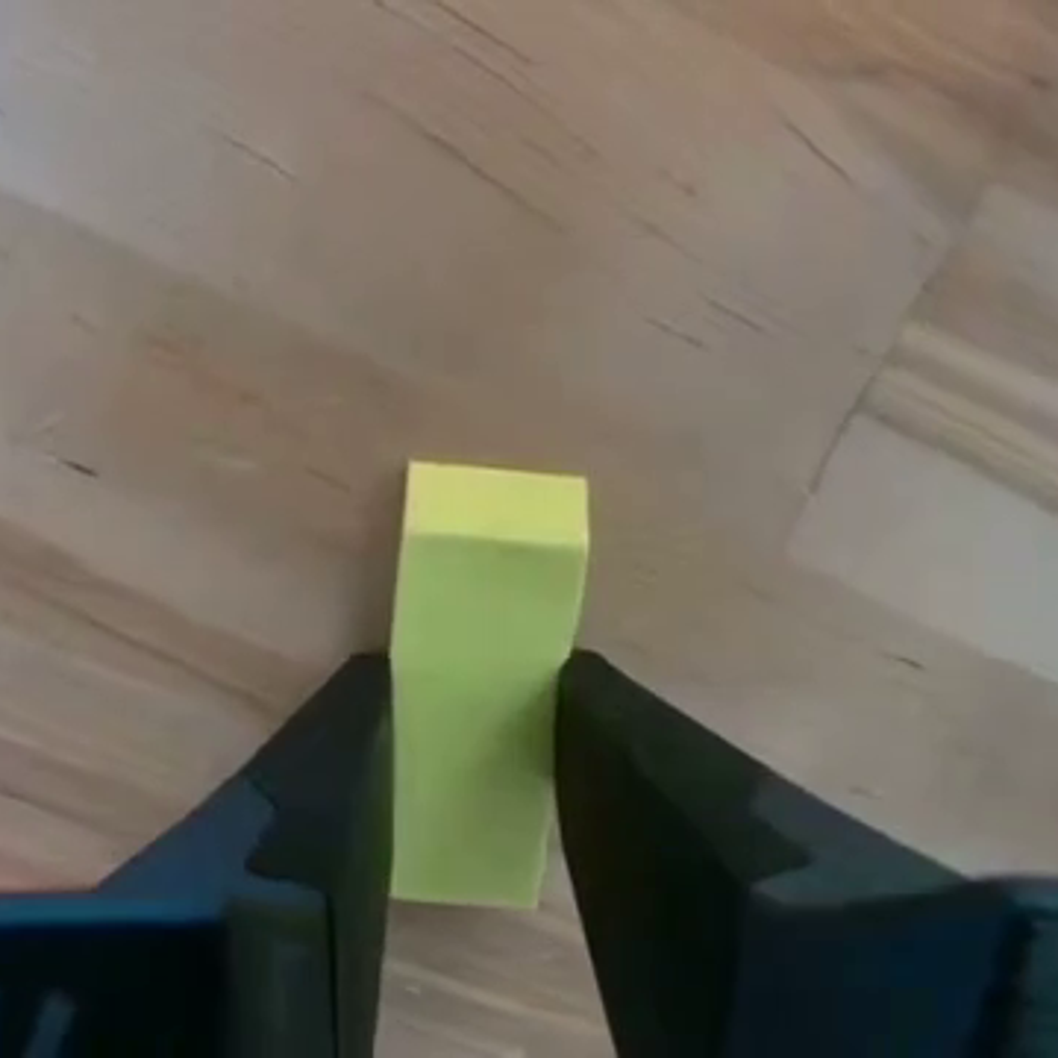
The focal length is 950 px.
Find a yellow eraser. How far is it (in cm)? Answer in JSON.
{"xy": [495, 548], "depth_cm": 9.3}
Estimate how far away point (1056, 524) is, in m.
0.102
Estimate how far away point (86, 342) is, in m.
0.096
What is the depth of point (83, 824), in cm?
10.9
